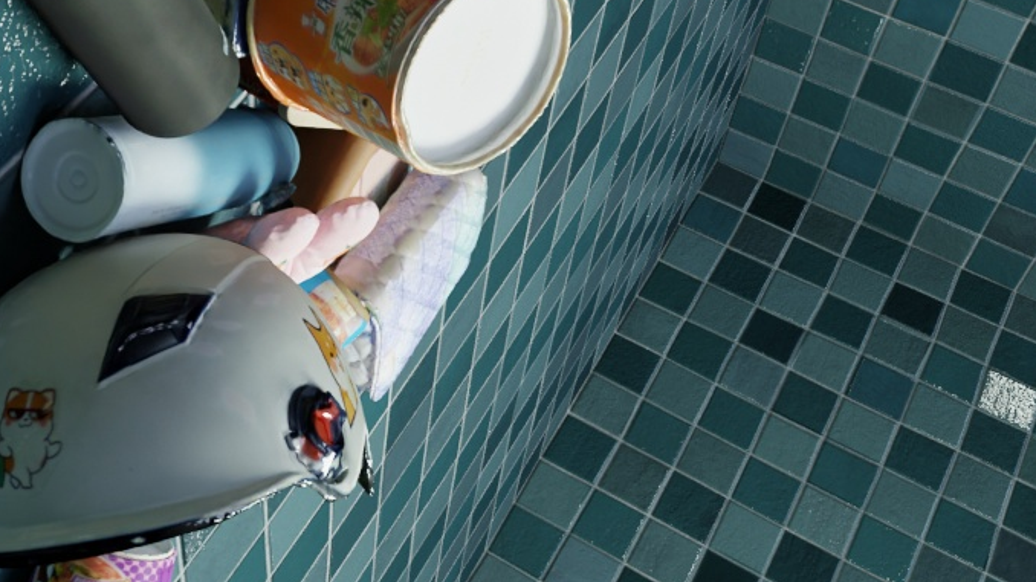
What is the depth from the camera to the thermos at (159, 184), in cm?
80.4
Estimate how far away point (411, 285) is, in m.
1.12
